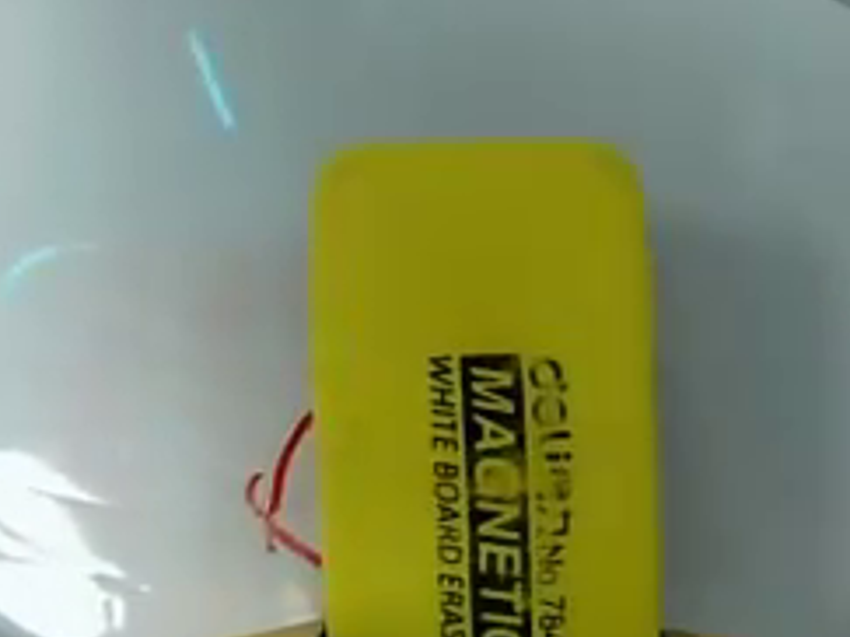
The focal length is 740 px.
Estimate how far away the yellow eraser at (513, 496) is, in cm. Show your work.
True span ≈ 4.3 cm
Edges: (320, 503), (656, 492)
Apparent span = √((656 - 320)² + (503 - 492)²) = 336 px
Depth = focal length × true span / apparent span = 740 × 4.3 / 336 = 9.5 cm
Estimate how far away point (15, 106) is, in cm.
13.5
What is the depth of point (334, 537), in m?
0.090
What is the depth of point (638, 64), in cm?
14.6
